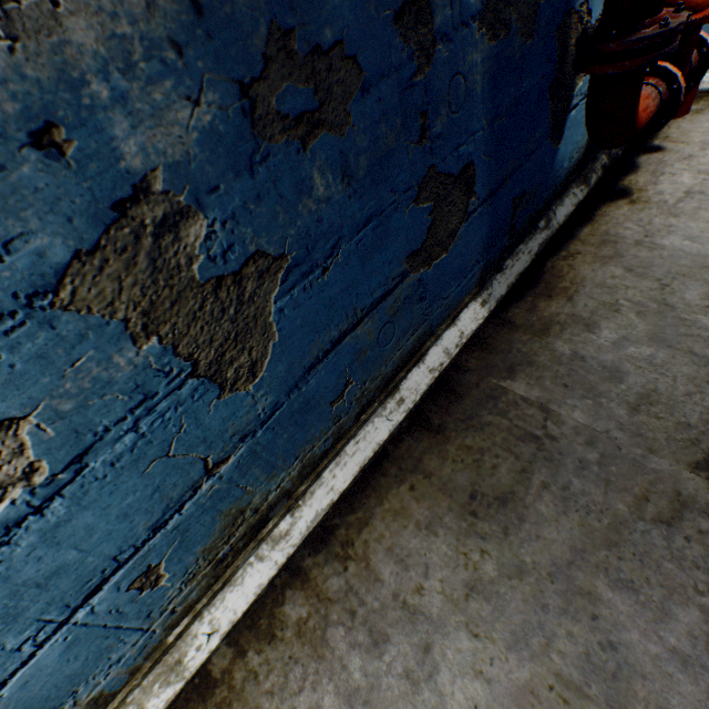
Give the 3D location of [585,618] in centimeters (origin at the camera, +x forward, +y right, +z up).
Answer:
(111, 72, -83)

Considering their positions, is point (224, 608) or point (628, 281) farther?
point (628, 281)

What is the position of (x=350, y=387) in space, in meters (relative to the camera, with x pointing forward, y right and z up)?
(1.44, -0.02, -0.13)

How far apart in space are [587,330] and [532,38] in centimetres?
127

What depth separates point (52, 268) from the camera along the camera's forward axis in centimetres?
62

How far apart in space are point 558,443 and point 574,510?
0.26 meters

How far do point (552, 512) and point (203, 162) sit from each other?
60.9 inches

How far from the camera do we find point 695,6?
1.81 metres

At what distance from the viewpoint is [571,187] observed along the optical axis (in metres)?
2.31

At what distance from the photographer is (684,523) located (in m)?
1.19

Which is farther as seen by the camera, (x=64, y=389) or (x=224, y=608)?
(x=224, y=608)

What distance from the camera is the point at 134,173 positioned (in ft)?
2.15

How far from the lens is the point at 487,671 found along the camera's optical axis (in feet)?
3.59

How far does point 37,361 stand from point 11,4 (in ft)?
1.76

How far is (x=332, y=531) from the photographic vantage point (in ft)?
4.85

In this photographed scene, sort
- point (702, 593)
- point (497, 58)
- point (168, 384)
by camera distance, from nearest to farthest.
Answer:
point (168, 384)
point (702, 593)
point (497, 58)

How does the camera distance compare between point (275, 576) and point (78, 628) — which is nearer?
point (78, 628)

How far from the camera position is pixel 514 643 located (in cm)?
112

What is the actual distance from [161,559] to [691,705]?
1.53 m

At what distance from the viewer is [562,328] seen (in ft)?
5.92

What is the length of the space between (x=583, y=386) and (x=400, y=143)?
128 centimetres

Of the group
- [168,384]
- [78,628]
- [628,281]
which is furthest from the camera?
[628,281]

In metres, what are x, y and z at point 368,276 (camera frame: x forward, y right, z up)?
(1.24, 0.05, 0.27)
